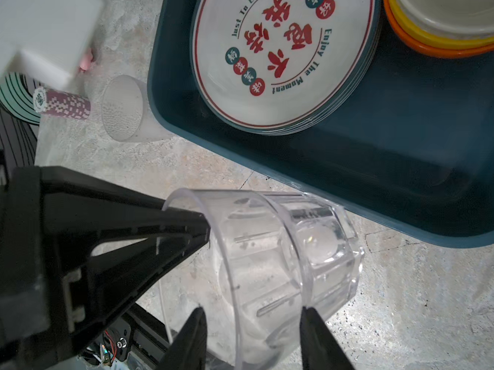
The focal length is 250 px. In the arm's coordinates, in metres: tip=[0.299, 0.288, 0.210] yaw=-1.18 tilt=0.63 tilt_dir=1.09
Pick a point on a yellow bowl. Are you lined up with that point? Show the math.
Yellow bowl: at (436, 41)
Spot straight below the gripper: (327, 226)
Offset right in the picture ~ 0.083 m
Offset up in the picture ~ 0.137 m
Picture right, in the arm's axes = (cos(yaw), sin(yaw)) = (cos(-1.18), sin(-1.18)) = (0.381, -0.925)
Picture up, in the arm's axes = (-sin(yaw), cos(yaw)) = (0.925, 0.381)
Move = offset right * picture right + offset up * picture up = 0.083 * (0.381, -0.925) + 0.137 * (0.925, 0.381) = (0.158, -0.025) m
New position = tip + move = (0.299, 0.288) + (0.158, -0.025) = (0.457, 0.263) m
Distance to move = sqrt(0.158**2 + (-0.025)**2) = 0.160 m
Lined up (within 0.02 m)? 0.160 >= 0.02, so no
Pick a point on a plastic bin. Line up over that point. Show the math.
Plastic bin: at (444, 152)
Spot straight below the gripper: (327, 226)
Offset right in the picture ~ 0.104 m
Offset up in the picture ~ 0.071 m
Picture right, in the arm's axes = (cos(yaw), sin(yaw)) = (cos(-1.18), sin(-1.18)) = (0.381, -0.925)
Picture up, in the arm's axes = (-sin(yaw), cos(yaw)) = (0.925, 0.381)
Move = offset right * picture right + offset up * picture up = 0.104 * (0.381, -0.925) + 0.071 * (0.925, 0.381) = (0.105, -0.069) m
New position = tip + move = (0.299, 0.288) + (0.105, -0.069) = (0.404, 0.219) m
Distance to move = sqrt(0.105**2 + (-0.069)**2) = 0.126 m
Lined up before moving (within 0.02 m)? 0.126 >= 0.02, so no
